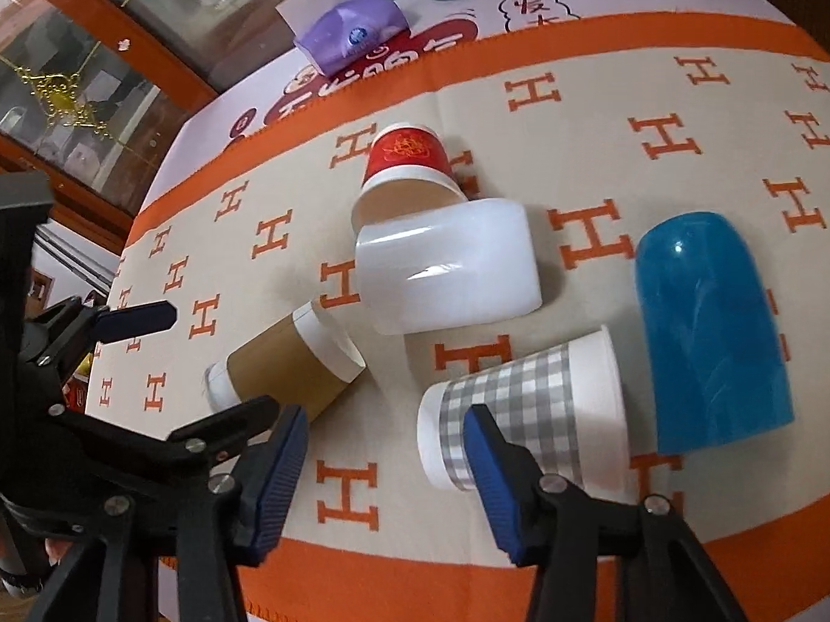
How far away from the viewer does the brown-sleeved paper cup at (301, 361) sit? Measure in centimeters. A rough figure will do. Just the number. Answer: 20
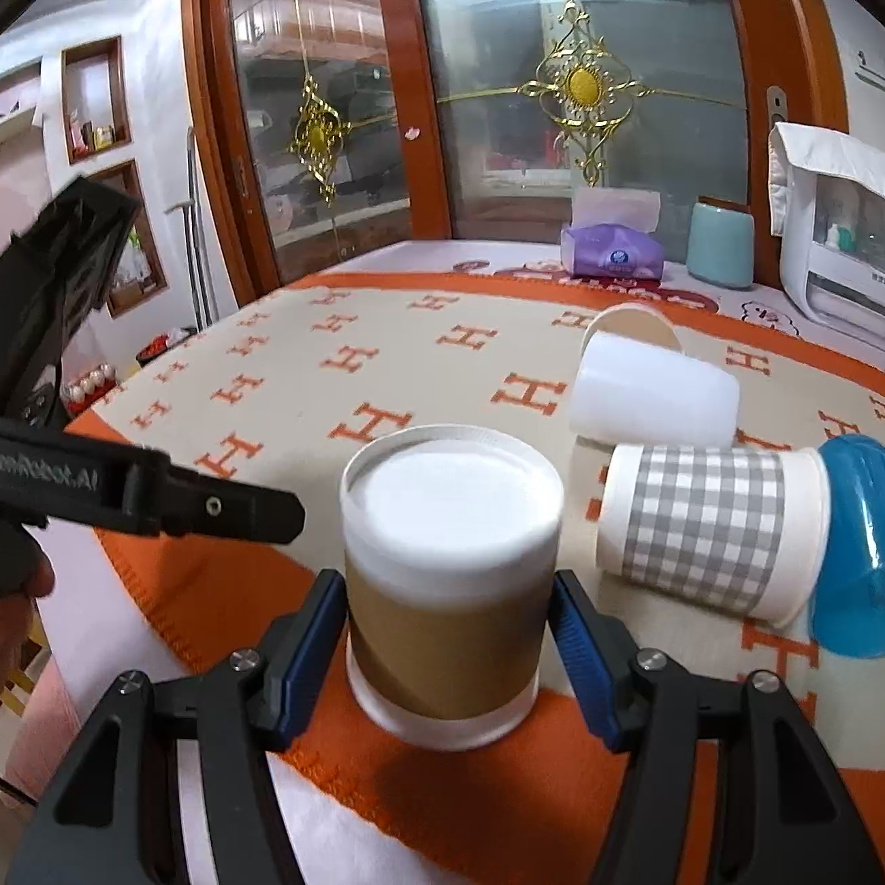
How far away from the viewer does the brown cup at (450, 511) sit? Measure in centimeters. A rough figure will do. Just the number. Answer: 10
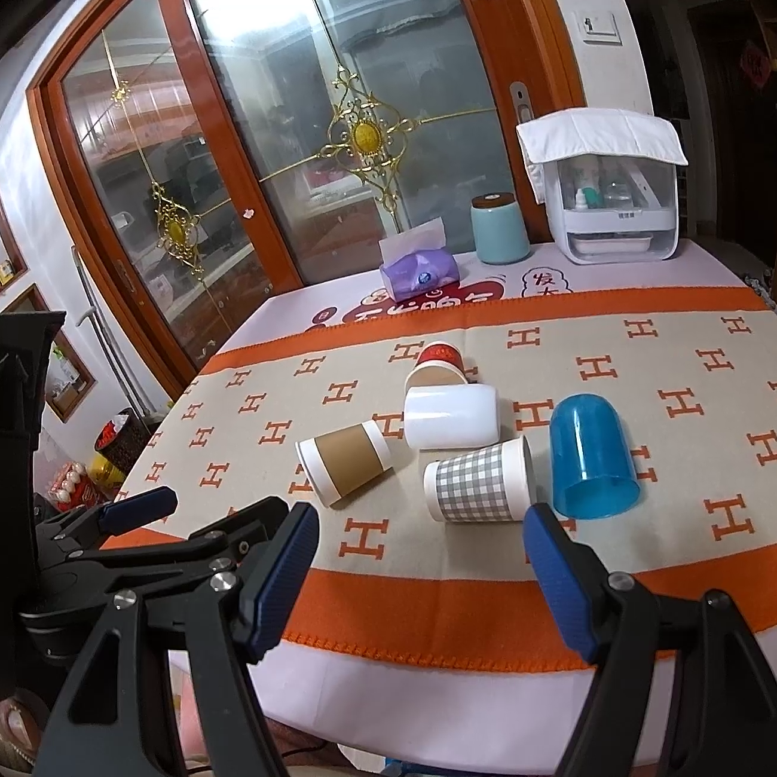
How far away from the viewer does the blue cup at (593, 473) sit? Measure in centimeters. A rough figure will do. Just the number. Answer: 25
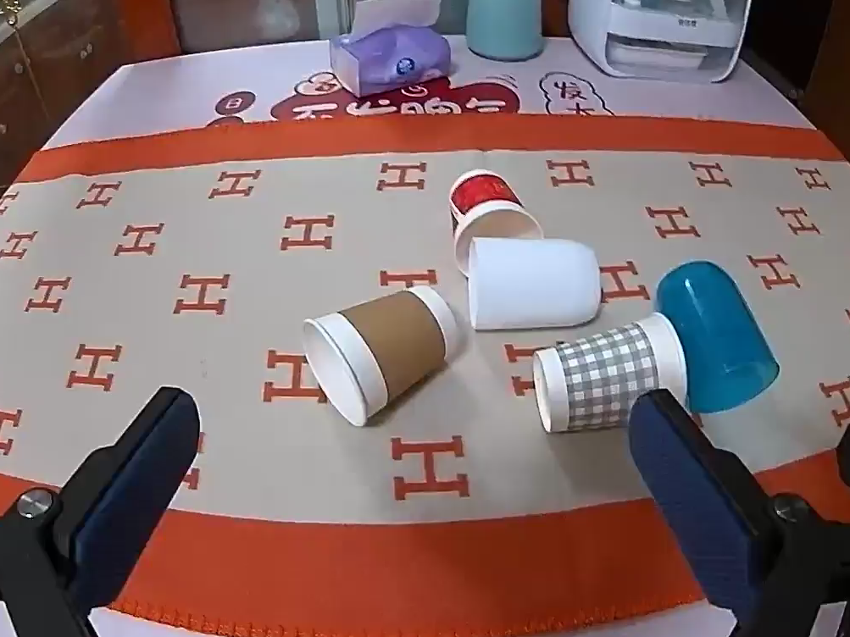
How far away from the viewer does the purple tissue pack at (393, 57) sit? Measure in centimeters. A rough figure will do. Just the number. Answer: 62
